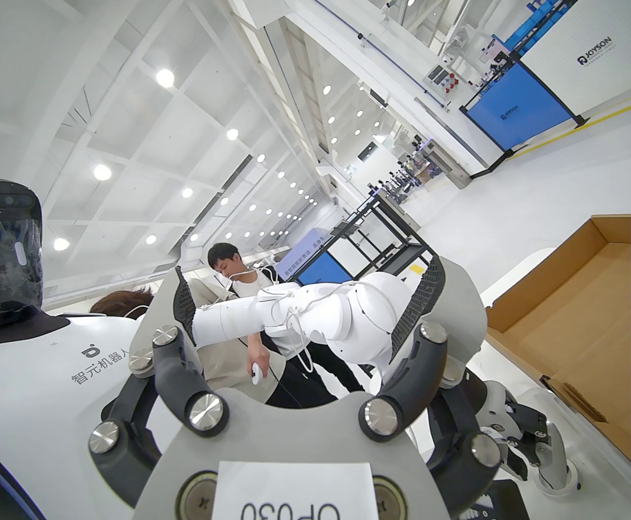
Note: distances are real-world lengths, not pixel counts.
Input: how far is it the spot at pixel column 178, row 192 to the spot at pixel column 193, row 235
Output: Looks like 1267 mm.
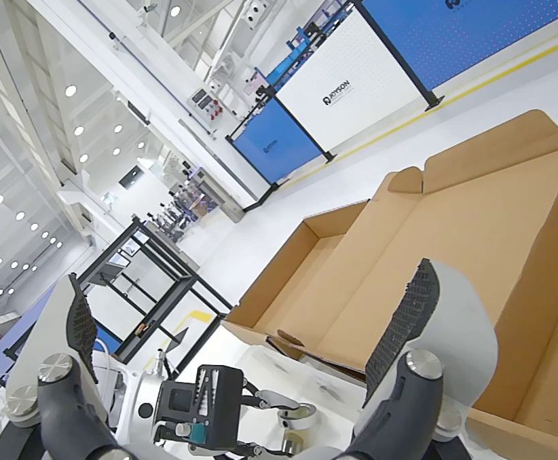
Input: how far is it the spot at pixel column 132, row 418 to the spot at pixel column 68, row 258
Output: Looks like 6188 mm.
